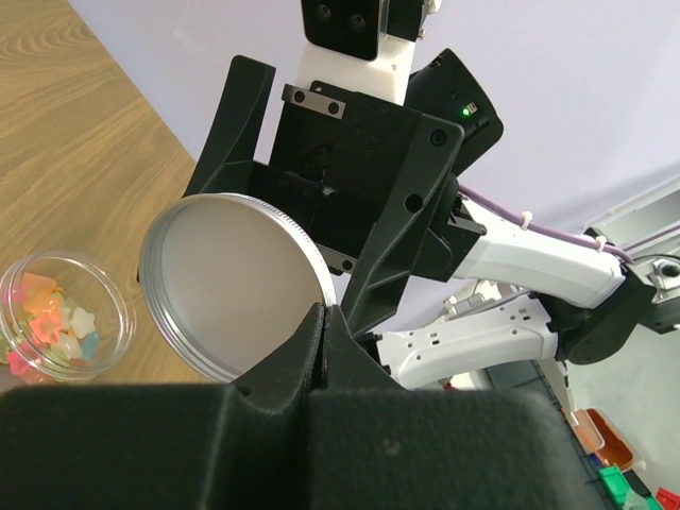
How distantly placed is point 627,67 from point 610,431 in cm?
207.5

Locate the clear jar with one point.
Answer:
(115,292)

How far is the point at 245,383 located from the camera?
0.081 meters

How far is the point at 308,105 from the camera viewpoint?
0.209 metres

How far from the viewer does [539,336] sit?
17.64 inches

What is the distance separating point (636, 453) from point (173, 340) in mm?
2586

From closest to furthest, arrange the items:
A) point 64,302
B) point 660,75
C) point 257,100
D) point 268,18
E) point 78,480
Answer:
point 78,480, point 257,100, point 64,302, point 268,18, point 660,75

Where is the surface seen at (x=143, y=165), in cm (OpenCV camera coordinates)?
(-24.0, -11.5, 50.0)

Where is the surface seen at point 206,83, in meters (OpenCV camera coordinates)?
(-0.197, -0.255, 0.598)

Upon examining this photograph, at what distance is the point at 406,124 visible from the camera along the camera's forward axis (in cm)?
19.2

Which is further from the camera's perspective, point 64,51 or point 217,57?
point 217,57

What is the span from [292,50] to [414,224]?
1.619 feet

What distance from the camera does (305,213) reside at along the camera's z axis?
21.1 centimetres

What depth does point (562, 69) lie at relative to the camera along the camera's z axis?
636 mm

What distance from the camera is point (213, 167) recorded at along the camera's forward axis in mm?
183

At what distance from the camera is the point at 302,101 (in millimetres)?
211

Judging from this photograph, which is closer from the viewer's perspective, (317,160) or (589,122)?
(317,160)

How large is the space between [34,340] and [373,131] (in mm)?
231
